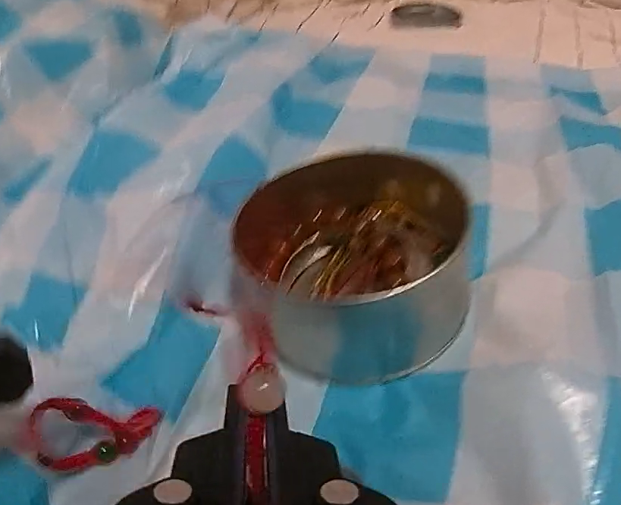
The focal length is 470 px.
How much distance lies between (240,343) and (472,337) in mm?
98

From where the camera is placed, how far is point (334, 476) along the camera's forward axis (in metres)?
0.085

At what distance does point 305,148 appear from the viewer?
12.07 inches

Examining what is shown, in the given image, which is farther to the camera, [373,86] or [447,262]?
[373,86]

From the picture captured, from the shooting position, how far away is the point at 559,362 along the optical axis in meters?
0.152

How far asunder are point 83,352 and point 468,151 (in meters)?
0.259

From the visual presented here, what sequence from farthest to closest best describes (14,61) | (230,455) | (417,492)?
(14,61) > (417,492) > (230,455)

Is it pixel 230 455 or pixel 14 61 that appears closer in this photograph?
pixel 230 455

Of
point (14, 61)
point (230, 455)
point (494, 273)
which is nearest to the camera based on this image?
point (230, 455)

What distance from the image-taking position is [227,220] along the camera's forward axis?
0.236m

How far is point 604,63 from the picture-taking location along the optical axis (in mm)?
454

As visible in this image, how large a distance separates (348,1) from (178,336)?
692 millimetres

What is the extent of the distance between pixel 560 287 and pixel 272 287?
0.125 m

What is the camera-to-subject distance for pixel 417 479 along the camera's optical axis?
14.0cm

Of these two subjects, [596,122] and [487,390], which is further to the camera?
[596,122]

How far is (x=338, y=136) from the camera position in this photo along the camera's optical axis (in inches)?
12.53

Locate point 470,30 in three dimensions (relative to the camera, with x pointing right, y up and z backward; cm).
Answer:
(21.4, 29.0, -53.7)

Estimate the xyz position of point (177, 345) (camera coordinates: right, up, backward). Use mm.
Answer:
(-57, -40, -192)

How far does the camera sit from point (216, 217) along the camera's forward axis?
0.764 ft

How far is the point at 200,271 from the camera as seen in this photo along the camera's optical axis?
0.218 meters

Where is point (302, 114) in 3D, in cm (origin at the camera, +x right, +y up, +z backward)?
(-0.5, 10.3, -33.9)

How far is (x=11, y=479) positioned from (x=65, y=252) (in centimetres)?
15.9

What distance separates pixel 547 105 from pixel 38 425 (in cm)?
39.5
